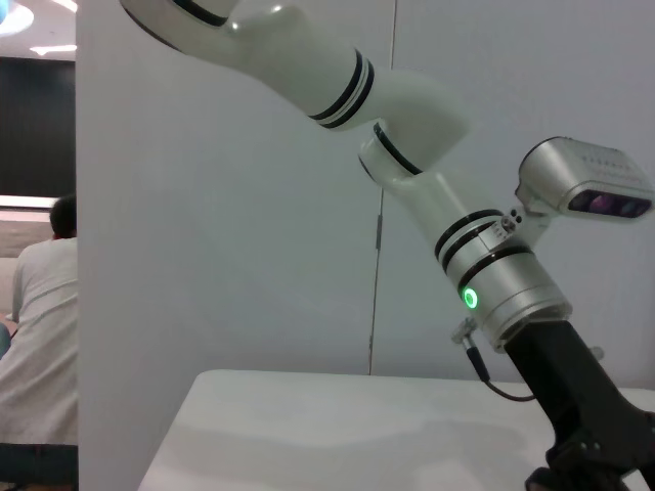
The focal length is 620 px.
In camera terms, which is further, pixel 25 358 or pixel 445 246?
pixel 25 358

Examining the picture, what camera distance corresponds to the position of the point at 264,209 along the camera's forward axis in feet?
2.336

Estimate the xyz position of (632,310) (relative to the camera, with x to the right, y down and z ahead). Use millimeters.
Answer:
(356, 75, 747)

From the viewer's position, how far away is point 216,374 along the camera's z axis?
2.329ft

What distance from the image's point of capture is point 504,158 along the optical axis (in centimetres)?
71.1

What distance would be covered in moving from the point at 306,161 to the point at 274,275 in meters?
0.139

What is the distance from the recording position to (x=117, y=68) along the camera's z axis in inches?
27.10

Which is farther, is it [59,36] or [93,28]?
[59,36]

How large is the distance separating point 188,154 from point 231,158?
0.158ft

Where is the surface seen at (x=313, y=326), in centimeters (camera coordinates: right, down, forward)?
(-2.5, 9.5, 73.7)

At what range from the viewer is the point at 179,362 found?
0.736 m

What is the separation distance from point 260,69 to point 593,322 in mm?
544

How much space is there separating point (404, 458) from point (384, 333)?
210 millimetres

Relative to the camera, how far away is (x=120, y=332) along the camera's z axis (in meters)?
0.728

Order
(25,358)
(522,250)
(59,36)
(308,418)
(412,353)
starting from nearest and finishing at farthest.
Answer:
(522,250)
(308,418)
(412,353)
(25,358)
(59,36)

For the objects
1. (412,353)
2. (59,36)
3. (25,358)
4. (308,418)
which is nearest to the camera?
(308,418)

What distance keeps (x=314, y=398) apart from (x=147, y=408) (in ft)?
0.713

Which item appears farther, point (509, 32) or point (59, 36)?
point (59, 36)

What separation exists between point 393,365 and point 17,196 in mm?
3907

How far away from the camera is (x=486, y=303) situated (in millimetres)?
419

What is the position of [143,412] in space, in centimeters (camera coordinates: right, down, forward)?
(-22.7, 19.7, 74.3)

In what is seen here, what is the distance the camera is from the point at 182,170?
703mm

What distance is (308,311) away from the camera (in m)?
0.734
